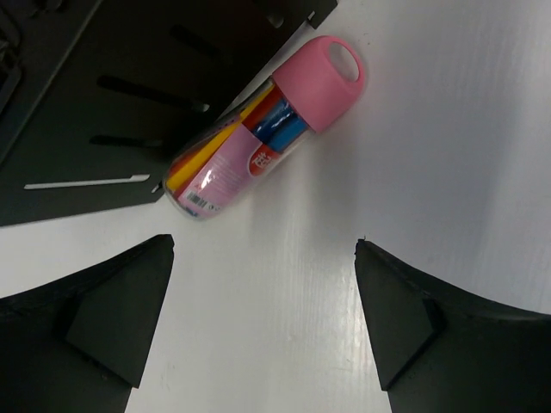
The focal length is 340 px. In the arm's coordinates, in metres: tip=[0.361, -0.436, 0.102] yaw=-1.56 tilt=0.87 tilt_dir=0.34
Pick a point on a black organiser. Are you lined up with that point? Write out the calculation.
Black organiser: at (112, 82)
Spot straight below the gripper: (310, 226)
Offset right in the image ≈ -0.050 m
Offset up in the image ≈ 0.068 m
Image right, in the arm's axes = (cos(yaw), sin(yaw)) = (cos(-1.56), sin(-1.56)) = (0.011, -1.000)
Image up, in the arm's axes = (-sin(yaw), cos(yaw)) = (1.000, 0.011)
Move = offset right · image right + offset up · image up = -0.050 · (0.011, -1.000) + 0.068 · (1.000, 0.011) = (0.067, 0.051) m
Goal = tip + move = (0.361, -0.436) + (0.067, 0.051) = (0.428, -0.385) m
Length of the move = √(0.067² + 0.051²) = 0.084 m
Lined up (within 0.02 m)? 0.084 ≥ 0.02, so no
